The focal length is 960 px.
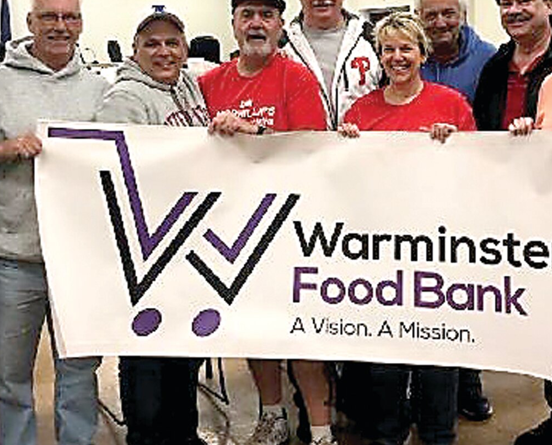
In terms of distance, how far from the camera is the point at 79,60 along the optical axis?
2.65 m

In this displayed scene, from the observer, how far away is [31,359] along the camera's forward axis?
105 inches

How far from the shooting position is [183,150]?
8.63 ft

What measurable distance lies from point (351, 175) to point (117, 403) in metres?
1.58

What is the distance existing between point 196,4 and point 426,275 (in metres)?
15.1

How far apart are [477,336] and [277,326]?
0.55 meters

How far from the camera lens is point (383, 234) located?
262 cm

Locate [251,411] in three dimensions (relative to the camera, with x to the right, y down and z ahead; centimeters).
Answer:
(-9, 71, 358)

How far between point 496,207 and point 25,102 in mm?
1283

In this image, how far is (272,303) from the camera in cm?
267

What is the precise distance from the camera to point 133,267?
8.76 ft

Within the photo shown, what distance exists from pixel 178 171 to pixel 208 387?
146 cm

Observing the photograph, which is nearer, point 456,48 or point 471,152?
point 471,152

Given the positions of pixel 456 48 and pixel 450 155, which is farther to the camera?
pixel 456 48

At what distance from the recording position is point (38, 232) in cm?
258

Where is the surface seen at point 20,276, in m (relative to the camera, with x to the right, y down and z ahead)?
(-0.69, 0.15, 2.60)

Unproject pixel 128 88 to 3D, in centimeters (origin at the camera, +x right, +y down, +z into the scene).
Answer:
(-41, -38, 271)

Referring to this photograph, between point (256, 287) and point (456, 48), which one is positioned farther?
point (456, 48)

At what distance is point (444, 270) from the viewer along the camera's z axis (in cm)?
260

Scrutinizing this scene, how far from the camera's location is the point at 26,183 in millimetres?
2580

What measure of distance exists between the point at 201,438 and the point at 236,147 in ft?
3.77
